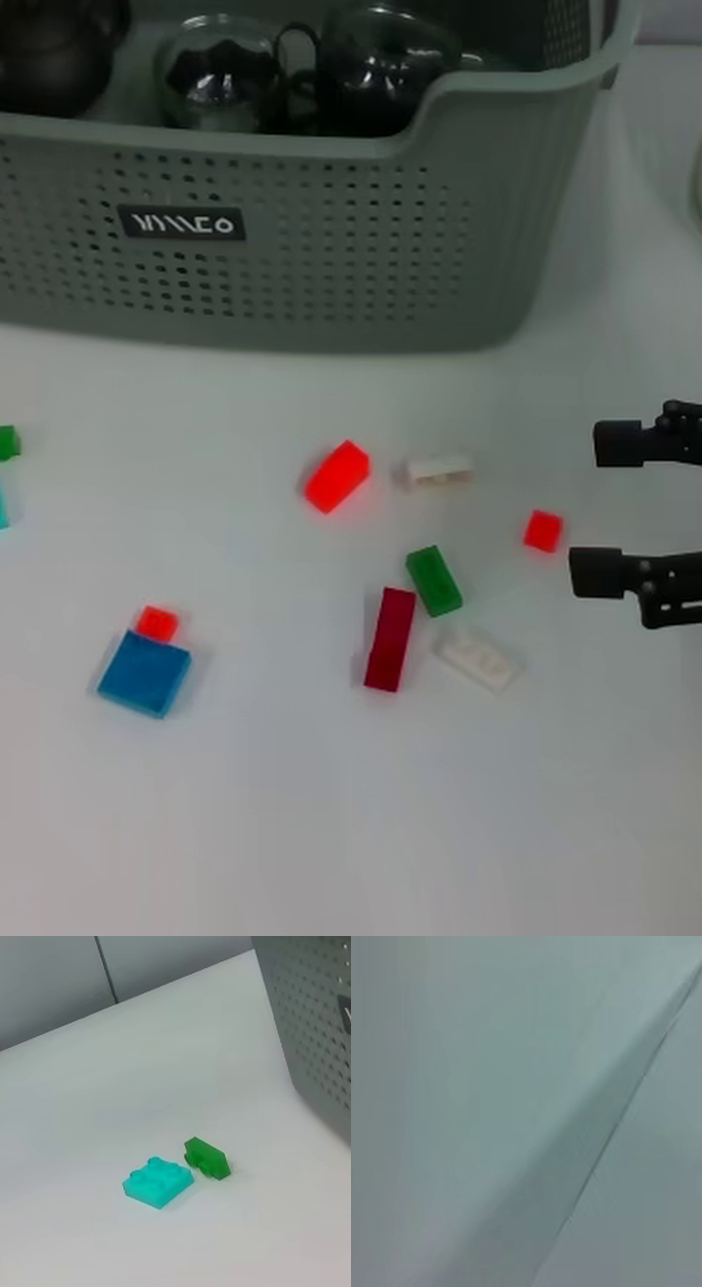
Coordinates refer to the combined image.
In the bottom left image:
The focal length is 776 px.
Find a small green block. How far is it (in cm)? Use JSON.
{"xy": [207, 1157], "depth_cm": 48.6}
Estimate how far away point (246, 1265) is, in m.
0.406
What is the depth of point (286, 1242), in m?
0.413
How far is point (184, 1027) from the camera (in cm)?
72.3
